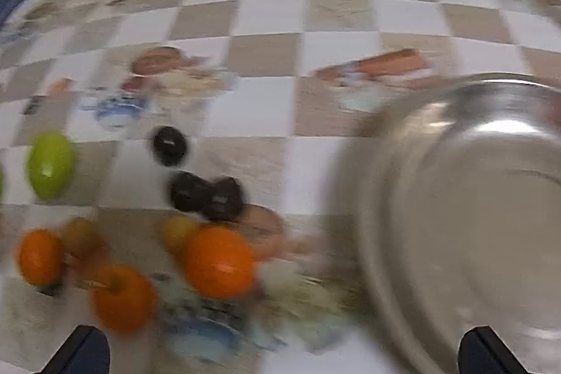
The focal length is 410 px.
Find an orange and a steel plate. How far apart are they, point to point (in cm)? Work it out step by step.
Orange: at (217, 257), depth ~ 20.8 cm
Steel plate: at (513, 208), depth ~ 23.4 cm
Gap across the image ~ 18.2 cm
Depth gap = 23.4 - 20.8 = 2.6 cm
Total distance = sqrt(gap across the image**2 + depth gap**2) = sqrt(18.2**2 + 2.6**2) = 18.4 cm
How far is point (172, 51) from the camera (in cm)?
35.6
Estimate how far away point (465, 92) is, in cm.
25.1
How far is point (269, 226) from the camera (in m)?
0.251
